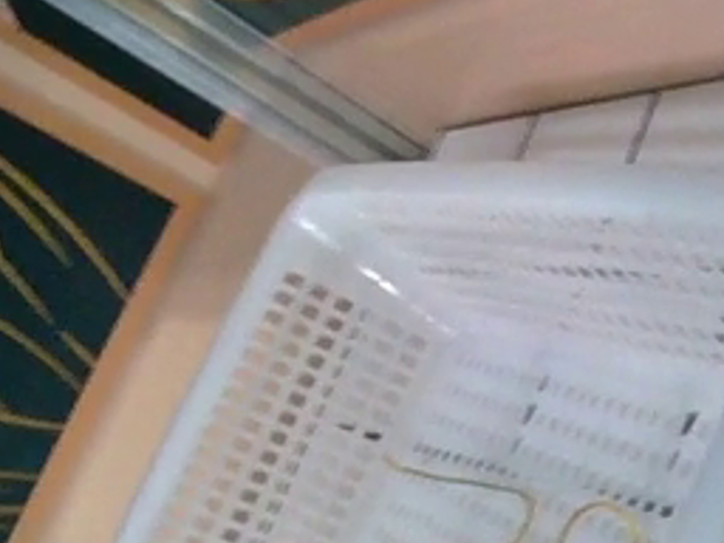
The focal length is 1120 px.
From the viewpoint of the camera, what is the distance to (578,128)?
57.7 centimetres

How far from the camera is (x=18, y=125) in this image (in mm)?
680

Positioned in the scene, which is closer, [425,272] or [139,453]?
[425,272]

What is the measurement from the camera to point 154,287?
0.716m

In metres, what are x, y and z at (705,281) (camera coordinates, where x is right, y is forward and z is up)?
(0.109, 0.345, -0.003)

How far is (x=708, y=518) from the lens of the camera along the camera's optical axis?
250mm

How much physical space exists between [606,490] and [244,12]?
38.8 cm

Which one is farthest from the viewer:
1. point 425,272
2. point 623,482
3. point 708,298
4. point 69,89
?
point 69,89

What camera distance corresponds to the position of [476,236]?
0.456 meters

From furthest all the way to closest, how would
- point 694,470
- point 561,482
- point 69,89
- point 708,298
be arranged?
1. point 69,89
2. point 561,482
3. point 694,470
4. point 708,298

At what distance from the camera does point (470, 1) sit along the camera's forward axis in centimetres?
54.5

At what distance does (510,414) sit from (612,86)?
0.175m

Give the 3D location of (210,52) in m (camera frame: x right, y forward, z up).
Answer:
(-0.089, 0.707, 0.132)

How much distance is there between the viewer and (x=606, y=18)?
0.498m

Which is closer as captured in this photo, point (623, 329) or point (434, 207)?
point (623, 329)

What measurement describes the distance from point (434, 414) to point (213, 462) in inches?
4.29

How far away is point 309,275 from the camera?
0.558 m

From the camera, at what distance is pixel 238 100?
2.384 ft

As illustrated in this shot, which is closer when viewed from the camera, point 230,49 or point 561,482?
point 561,482

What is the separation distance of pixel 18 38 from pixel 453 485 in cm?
36.9

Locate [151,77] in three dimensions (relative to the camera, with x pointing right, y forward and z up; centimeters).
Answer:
(-12.5, 71.4, 11.7)

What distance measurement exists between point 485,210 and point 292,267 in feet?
0.506

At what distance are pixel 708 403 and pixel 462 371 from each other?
6.78 inches
